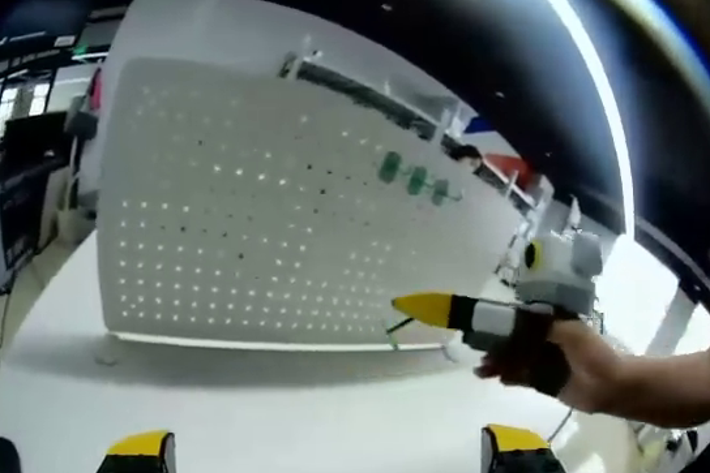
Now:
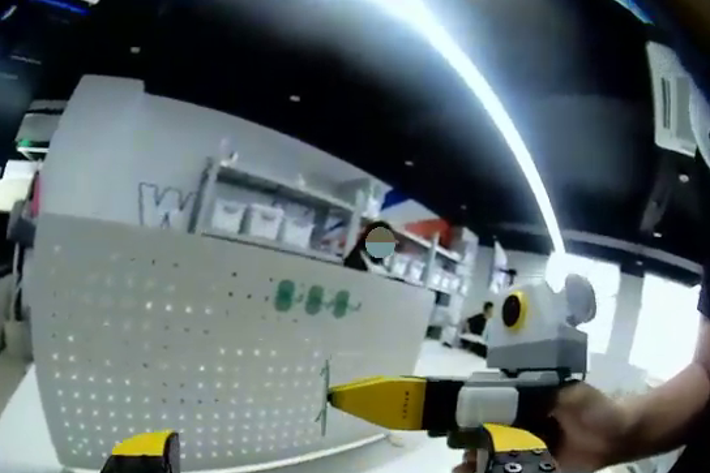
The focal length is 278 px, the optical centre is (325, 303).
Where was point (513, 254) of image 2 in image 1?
[585, 218]
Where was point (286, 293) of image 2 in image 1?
[387, 165]
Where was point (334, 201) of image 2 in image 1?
[419, 113]
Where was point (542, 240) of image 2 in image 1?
[616, 214]
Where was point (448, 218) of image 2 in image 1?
[529, 160]
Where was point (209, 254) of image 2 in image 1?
[315, 110]
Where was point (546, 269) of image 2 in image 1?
[613, 245]
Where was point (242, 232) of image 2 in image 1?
hidden
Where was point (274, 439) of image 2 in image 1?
[340, 319]
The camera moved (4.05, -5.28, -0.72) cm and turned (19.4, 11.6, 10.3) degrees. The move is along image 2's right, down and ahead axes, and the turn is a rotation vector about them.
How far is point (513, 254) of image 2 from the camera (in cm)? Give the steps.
Match in image 1: (585, 218)
Lens distortion: too large to triangulate
Depth by eye ≈ 472.9 cm
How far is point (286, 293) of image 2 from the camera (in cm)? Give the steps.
Match in image 1: (387, 165)
Lens distortion: too large to triangulate
Depth by eye ≈ 38.2 cm
